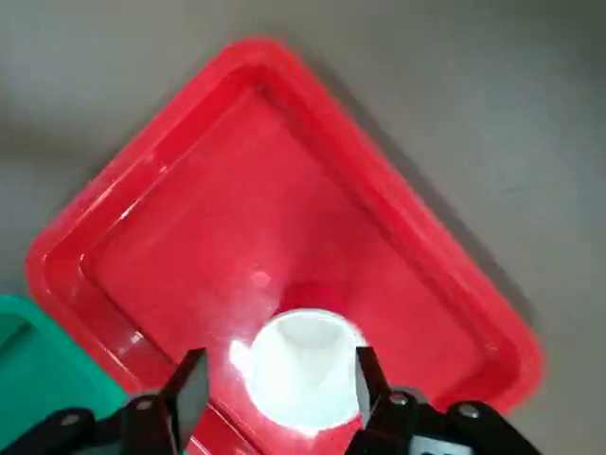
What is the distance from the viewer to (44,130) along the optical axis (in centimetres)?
28.8

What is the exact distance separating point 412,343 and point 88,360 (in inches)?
9.85

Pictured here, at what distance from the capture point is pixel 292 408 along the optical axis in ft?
0.68

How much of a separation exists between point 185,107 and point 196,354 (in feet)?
0.56

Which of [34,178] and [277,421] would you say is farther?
[34,178]

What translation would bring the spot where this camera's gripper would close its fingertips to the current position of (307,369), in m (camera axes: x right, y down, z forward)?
(0.010, 0.027, 0.058)

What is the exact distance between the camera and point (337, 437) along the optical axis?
315 millimetres

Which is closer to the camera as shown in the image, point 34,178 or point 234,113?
point 234,113

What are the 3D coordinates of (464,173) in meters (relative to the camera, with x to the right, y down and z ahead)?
(0.124, -0.043, 0.283)

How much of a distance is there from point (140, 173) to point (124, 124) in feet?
0.17

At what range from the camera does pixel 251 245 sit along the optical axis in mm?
292

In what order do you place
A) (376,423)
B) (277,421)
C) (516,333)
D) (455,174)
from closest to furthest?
(376,423) → (277,421) → (516,333) → (455,174)

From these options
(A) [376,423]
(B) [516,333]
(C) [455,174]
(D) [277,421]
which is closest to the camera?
(A) [376,423]

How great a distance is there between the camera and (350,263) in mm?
292

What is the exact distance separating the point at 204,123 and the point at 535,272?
283 millimetres

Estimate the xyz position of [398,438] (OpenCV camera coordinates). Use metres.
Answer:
(0.021, 0.047, 0.081)

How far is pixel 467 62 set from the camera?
270 millimetres

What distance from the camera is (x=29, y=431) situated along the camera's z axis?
0.09m

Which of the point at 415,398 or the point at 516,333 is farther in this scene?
the point at 516,333

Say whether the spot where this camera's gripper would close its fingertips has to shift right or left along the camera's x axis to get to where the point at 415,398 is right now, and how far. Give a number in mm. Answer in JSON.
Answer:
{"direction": "right", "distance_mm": 40}

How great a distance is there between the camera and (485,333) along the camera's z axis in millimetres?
285

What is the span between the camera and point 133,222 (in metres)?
0.29

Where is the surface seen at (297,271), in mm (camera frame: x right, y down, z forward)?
(-5, 34, 294)

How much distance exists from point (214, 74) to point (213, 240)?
124mm

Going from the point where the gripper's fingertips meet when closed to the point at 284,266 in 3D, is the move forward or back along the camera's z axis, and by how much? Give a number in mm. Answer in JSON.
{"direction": "forward", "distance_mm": 138}

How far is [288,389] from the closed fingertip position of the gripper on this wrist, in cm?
6.8

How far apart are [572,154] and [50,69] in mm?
407
